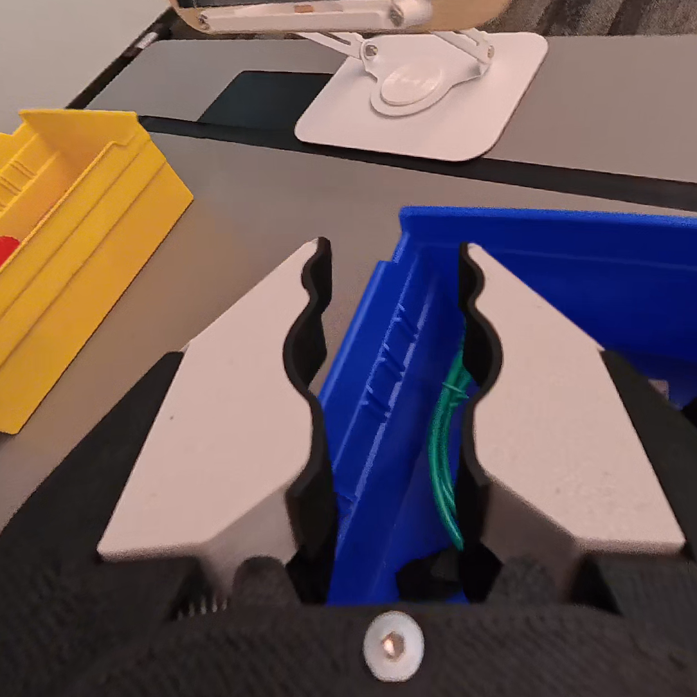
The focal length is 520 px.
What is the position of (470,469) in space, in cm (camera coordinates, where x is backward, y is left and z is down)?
(-7.3, -1.8, 1.6)

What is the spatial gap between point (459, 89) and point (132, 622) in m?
0.482

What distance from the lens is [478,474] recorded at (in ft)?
0.239

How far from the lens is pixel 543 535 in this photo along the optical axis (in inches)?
2.61

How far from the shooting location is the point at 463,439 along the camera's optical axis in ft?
0.255

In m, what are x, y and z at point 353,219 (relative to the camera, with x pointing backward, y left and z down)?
(-0.427, -0.008, -0.111)

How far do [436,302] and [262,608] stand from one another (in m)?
0.254

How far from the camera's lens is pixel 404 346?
0.920 ft

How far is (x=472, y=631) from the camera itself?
5.4 cm

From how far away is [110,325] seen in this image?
0.498 meters

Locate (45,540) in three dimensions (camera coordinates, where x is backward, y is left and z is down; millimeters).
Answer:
(-71, 36, 22)

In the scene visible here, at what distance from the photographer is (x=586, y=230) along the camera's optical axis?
0.221 meters

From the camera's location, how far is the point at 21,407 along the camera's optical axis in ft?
1.548

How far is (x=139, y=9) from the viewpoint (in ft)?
9.225
